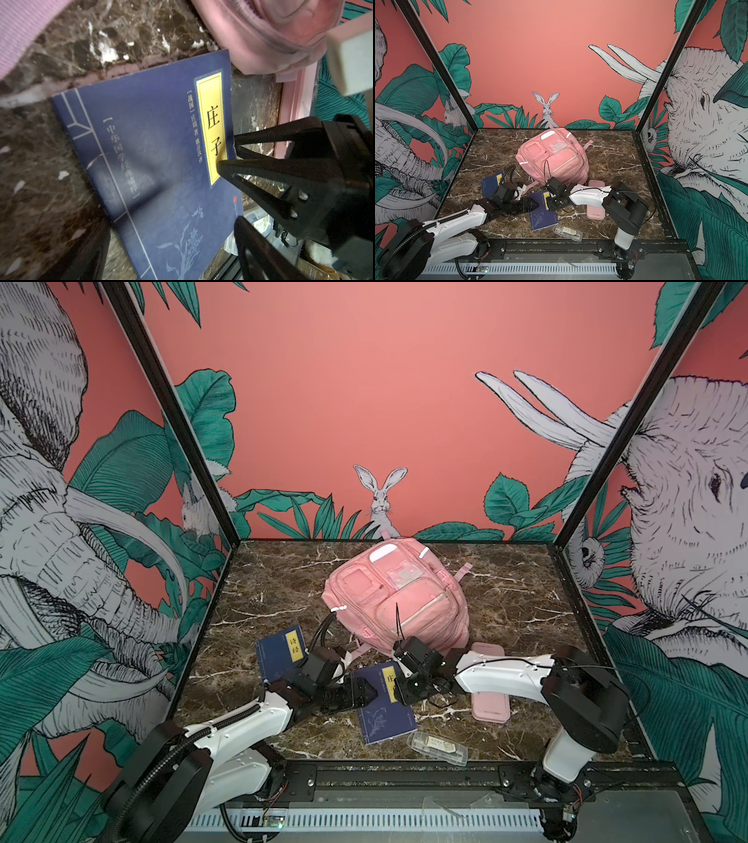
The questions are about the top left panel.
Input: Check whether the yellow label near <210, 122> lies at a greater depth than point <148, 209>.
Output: yep
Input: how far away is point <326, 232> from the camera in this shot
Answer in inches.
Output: Approximately 5.0 inches.
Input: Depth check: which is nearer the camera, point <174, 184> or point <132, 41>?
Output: Closer: point <132, 41>
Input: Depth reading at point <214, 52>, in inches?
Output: 4.9 inches from the camera.
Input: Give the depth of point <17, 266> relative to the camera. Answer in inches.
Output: About 2.6 inches from the camera.
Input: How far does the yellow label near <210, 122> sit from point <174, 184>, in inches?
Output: roughly 2.3 inches
